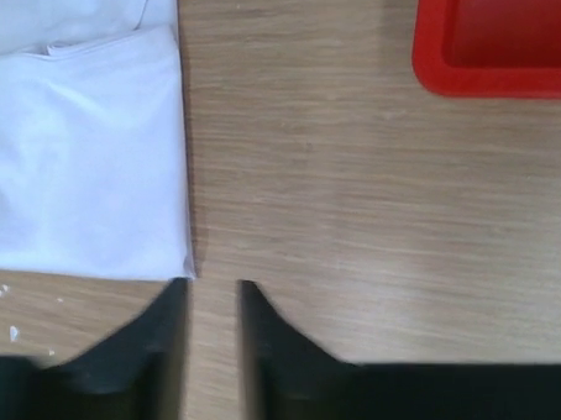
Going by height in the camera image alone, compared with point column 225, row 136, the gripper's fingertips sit lower.
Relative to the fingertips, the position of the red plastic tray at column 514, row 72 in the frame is higher.
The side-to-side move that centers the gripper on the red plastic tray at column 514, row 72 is 14 centimetres right.
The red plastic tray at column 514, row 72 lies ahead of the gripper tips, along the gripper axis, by 12 centimetres.
